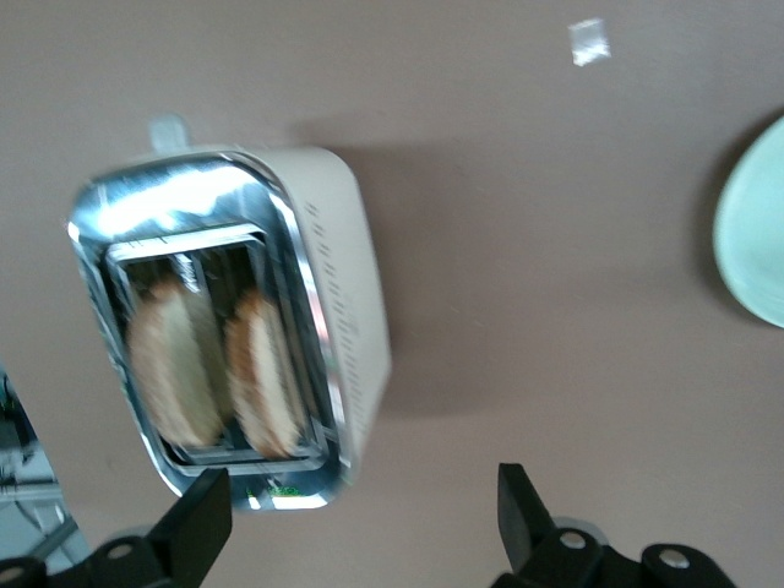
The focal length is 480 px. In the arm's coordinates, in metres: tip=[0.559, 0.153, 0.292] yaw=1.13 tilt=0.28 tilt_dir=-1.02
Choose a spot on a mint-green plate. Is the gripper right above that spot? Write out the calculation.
Mint-green plate: pixel (750, 213)
Spot straight below the gripper: (433, 263)
Gap right in the image ≈ 0.261 m
Gap up in the image ≈ 0.049 m
Image right, in the arm's axes = (cos(yaw), sin(yaw)) = (cos(1.13), sin(1.13)) = (0.427, 0.904)
Image up, in the arm's axes = (-sin(yaw), cos(yaw)) = (-0.904, 0.427)
Move = gap right × image right + gap up × image up = 0.261 × (0.427, 0.904) + 0.049 × (-0.904, 0.427) = (0.067, 0.257) m
Target = tip + move = (0.559, 0.153) + (0.067, 0.257) = (0.626, 0.410) m
Length of the move = √(0.067² + 0.257²) = 0.266 m
Lined up (within 0.02 m)? 0.266 ≥ 0.02, so no
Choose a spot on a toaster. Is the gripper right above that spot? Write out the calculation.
Toaster: pixel (222, 221)
Spot straight below the gripper: (433, 263)
Gap right in the image ≈ -0.106 m
Gap up in the image ≈ 0.070 m
Image right, in the arm's axes = (cos(yaw), sin(yaw)) = (cos(1.13), sin(1.13)) = (0.427, 0.904)
Image up, in the arm's axes = (-sin(yaw), cos(yaw)) = (-0.904, 0.427)
Move = gap right × image right + gap up × image up = -0.106 × (0.427, 0.904) + 0.070 × (-0.904, 0.427) = (-0.109, -0.066) m
Target = tip + move = (0.559, 0.153) + (-0.109, -0.066) = (0.450, 0.087) m
Length of the move = √((-0.109)² + (-0.066)²) = 0.127 m
Lined up (within 0.02 m)? 0.127 ≥ 0.02, so no
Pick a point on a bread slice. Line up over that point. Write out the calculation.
Bread slice: pixel (262, 385)
Spot straight below the gripper: (433, 263)
Gap right in the image ≈ -0.086 m
Gap up in the image ≈ -0.026 m
Image right, in the arm's axes = (cos(yaw), sin(yaw)) = (cos(1.13), sin(1.13)) = (0.427, 0.904)
Image up, in the arm's axes = (-sin(yaw), cos(yaw)) = (-0.904, 0.427)
Move = gap right × image right + gap up × image up = -0.086 × (0.427, 0.904) + (-0.026) × (-0.904, 0.427) = (-0.013, -0.089) m
Target = tip + move = (0.559, 0.153) + (-0.013, -0.089) = (0.546, 0.064) m
Length of the move = √((-0.013)² + (-0.089)²) = 0.090 m
Lined up to begin with (within 0.02 m)? 0.090 ≥ 0.02, so no
